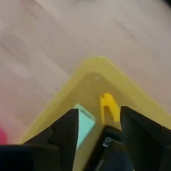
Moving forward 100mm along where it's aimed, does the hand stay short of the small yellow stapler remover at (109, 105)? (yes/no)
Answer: no
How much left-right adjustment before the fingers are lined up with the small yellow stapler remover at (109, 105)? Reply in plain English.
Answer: Maybe 21mm right.
